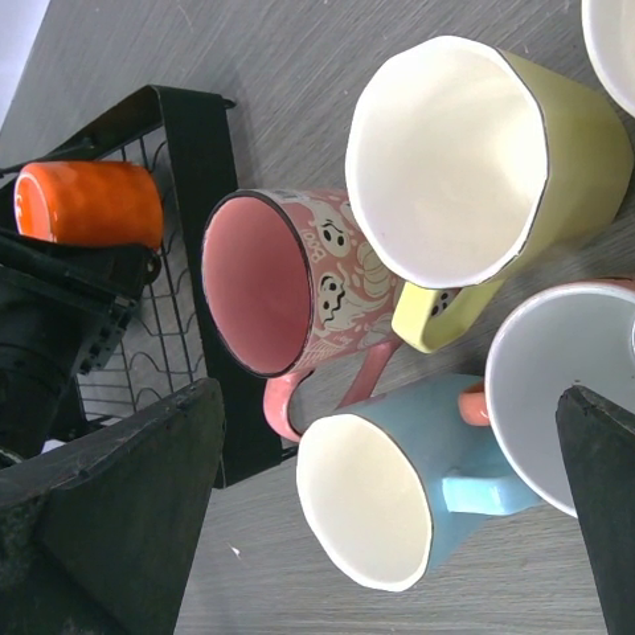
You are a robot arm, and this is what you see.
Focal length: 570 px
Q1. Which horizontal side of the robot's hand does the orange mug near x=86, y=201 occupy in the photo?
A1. Left.

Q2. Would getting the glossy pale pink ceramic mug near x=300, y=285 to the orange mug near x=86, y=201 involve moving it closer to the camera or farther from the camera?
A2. Farther.

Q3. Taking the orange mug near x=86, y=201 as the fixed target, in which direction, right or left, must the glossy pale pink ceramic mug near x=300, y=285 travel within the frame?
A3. Left.

